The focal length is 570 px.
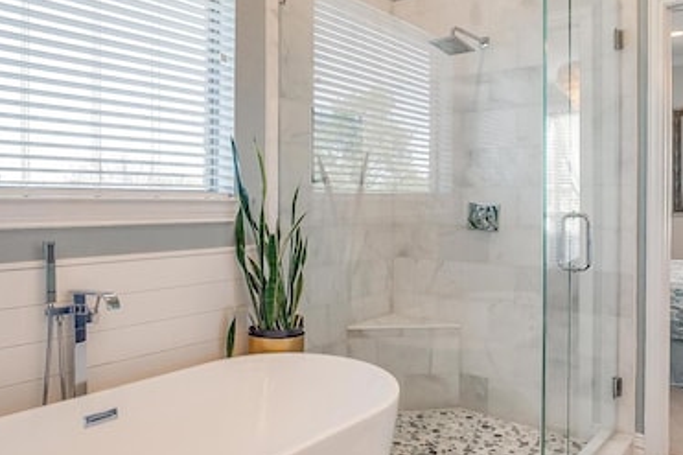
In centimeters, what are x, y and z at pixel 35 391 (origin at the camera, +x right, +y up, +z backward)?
(-99, -53, -185)

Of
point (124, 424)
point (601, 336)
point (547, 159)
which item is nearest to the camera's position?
point (124, 424)

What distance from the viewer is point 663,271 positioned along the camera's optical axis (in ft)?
8.55

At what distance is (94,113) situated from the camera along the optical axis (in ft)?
6.67

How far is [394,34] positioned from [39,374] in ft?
7.69

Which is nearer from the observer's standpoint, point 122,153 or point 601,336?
point 122,153

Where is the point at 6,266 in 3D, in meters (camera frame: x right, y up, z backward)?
(-1.04, -0.12, -1.77)

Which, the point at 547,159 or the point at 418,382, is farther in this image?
the point at 418,382

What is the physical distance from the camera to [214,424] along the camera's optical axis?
6.63 feet

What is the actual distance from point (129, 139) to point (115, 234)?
37 cm

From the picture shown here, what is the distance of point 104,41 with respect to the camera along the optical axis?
2.04m

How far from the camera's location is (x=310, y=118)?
109 inches

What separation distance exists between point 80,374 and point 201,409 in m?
0.42

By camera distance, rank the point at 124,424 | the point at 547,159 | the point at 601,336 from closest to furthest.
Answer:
1. the point at 124,424
2. the point at 547,159
3. the point at 601,336

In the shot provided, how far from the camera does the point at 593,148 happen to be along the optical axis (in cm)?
249

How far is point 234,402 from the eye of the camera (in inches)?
81.9

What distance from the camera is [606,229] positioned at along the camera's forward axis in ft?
8.59

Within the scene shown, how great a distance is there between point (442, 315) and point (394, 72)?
4.26 ft

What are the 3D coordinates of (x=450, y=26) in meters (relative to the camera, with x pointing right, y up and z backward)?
(0.58, 1.08, -3.03)

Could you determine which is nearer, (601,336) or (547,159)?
(547,159)

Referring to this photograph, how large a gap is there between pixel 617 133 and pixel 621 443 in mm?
1415

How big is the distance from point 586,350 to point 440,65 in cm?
157

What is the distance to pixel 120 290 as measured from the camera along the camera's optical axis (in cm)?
208
